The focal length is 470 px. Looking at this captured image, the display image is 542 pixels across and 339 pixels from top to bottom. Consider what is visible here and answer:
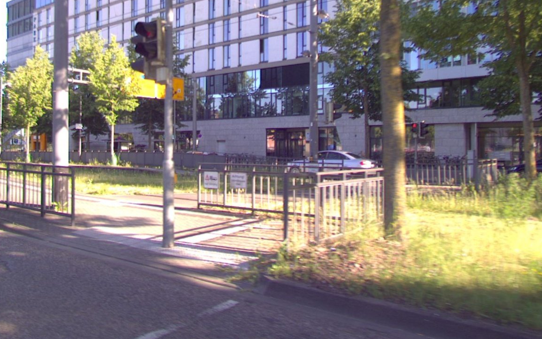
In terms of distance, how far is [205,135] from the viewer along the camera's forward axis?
5433 cm

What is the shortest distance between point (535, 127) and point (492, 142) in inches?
207

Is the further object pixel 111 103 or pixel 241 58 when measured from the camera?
pixel 241 58

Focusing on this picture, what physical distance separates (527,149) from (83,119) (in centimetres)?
3801

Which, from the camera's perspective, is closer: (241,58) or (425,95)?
(425,95)

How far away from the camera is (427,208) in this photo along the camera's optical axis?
1020cm

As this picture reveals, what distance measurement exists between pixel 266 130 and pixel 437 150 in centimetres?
1687

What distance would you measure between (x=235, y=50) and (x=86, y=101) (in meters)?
17.5

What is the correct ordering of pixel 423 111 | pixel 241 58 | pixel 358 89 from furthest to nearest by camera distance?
pixel 241 58, pixel 423 111, pixel 358 89

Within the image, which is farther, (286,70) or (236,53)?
(236,53)

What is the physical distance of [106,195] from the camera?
12110mm

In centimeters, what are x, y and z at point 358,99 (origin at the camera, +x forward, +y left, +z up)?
(3059, -547, 437)

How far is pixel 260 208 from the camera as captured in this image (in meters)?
9.38

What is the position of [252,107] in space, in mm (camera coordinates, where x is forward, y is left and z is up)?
(51111, 2084, 6610)

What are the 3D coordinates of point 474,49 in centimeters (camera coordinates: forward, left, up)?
(1666, -677, 397)

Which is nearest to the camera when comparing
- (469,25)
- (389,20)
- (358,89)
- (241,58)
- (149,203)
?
(389,20)

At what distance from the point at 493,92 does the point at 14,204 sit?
82.1 feet

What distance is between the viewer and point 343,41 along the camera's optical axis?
27.8 metres

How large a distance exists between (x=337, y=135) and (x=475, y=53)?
30461mm

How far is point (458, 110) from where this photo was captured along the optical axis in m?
39.5

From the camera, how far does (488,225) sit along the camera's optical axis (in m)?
7.92

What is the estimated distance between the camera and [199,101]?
43513 millimetres

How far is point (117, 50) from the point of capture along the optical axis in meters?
25.6
